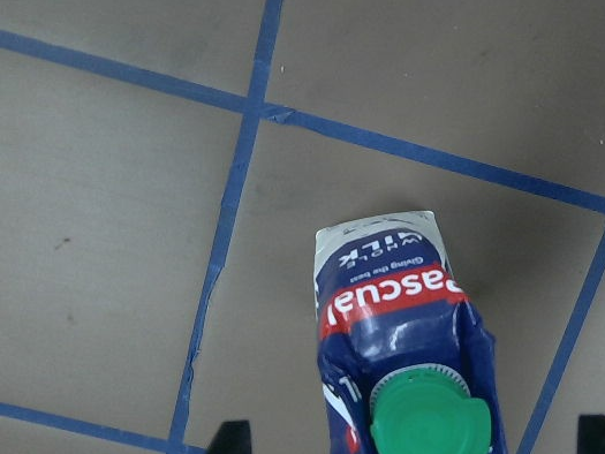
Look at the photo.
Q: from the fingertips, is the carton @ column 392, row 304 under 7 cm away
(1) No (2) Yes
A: (2)
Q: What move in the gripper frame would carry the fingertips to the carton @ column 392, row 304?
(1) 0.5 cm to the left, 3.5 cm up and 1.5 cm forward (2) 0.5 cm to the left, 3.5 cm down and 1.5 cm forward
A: (1)
